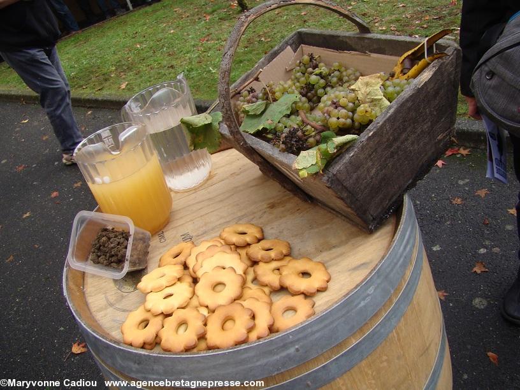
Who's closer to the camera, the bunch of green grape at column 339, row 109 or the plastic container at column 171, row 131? That's the bunch of green grape.
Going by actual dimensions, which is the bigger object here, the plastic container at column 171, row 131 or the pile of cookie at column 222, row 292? The pile of cookie is the bigger object.
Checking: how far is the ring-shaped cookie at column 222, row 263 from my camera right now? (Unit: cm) 105.6 centimeters.
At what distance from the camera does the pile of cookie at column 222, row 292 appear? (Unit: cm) The depth is 100.6 centimeters.
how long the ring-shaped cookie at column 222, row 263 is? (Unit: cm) 8.2 centimeters or so.
